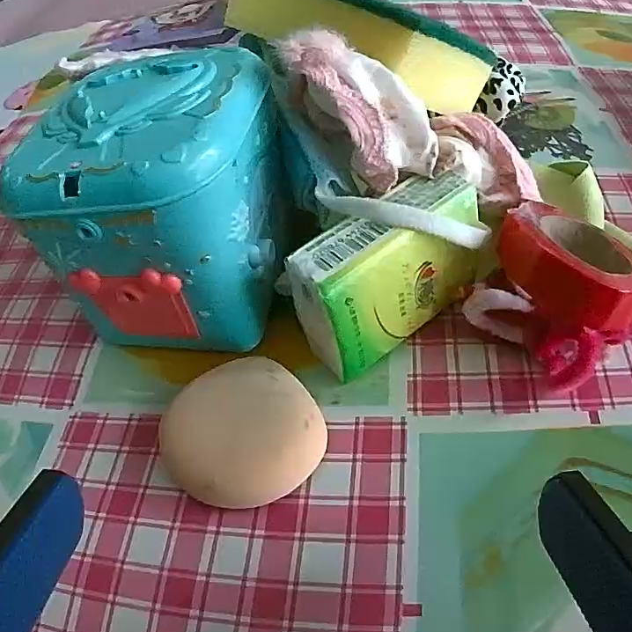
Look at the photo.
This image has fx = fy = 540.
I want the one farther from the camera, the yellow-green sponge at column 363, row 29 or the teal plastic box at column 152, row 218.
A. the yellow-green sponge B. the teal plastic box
A
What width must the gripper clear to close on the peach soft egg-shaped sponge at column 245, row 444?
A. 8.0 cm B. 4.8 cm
B
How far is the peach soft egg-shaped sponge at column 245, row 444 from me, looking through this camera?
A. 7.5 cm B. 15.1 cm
B
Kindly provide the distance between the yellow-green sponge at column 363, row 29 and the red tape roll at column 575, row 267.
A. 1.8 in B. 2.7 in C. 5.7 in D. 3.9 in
D
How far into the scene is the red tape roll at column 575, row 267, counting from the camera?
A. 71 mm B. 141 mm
B
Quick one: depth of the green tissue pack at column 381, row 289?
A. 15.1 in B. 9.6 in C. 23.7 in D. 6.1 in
D
